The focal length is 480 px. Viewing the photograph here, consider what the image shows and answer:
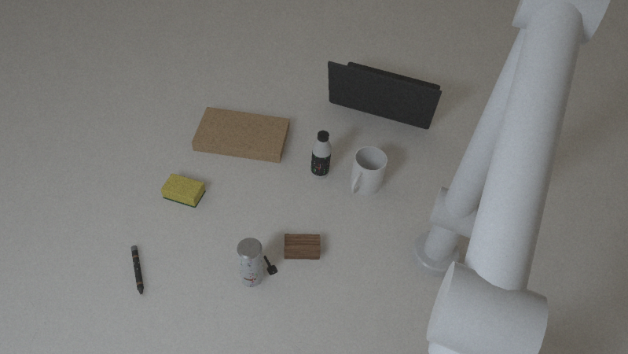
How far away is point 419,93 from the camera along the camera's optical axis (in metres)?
1.321

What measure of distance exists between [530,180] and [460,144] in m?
0.973

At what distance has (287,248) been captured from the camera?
113.9cm

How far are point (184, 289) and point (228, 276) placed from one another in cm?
10.1

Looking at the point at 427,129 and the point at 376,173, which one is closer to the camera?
the point at 376,173

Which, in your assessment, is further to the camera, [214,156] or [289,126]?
[289,126]

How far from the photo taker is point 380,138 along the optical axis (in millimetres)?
1443

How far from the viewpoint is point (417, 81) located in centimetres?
160.8

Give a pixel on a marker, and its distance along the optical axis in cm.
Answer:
(137, 269), 110.8 cm

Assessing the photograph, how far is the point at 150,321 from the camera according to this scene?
104.6 cm

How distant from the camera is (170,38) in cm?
170.1

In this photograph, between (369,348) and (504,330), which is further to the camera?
(369,348)

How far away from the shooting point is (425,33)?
181.6 cm

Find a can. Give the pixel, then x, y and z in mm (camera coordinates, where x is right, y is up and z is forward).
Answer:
(250, 261), at (-134, -178, 1016)

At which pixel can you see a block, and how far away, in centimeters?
(302, 246), 114.4 centimeters

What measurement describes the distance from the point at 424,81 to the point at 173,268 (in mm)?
1005

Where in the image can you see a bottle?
(321, 156)

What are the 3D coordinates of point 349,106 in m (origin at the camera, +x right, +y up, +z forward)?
(0.112, 0.222, 1.512)

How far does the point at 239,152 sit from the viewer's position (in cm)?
134.4

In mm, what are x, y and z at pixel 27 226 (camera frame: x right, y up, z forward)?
(-692, -119, 1182)

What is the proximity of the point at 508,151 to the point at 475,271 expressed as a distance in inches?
5.46
